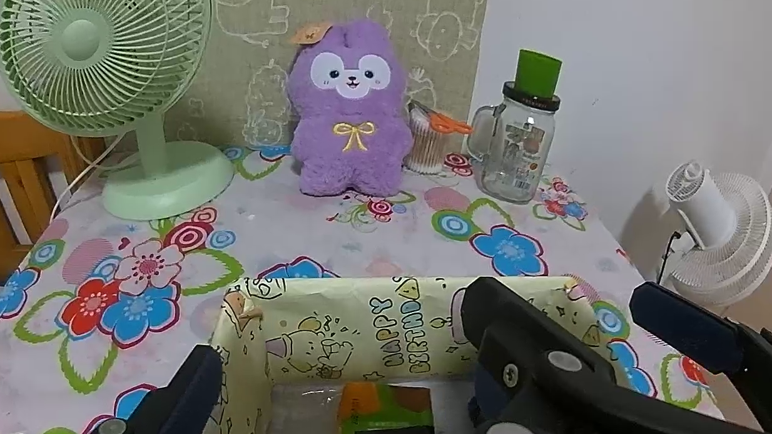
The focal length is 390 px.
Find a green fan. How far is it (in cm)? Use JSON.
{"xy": [104, 10], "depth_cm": 21.2}
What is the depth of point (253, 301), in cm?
18.5
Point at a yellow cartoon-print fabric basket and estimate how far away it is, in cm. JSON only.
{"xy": [281, 331], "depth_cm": 20.1}
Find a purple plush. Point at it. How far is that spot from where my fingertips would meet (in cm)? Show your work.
Where the fingertips would meet: at (345, 348), depth ≈ 13.1 cm
Purple plush: at (347, 80), depth ≈ 39.8 cm
Forward = object depth - fingertip depth = 39.8 - 13.1 = 26.7 cm
Right of the fingertips ≈ 0.2 cm
Down from the fingertips ≈ -21.9 cm
Straight-line distance = √(forward² + right² + down²) = √(26.7² + 0.2² + (-21.9)²) = 34.5 cm
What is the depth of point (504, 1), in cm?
41.9
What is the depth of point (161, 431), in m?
0.072
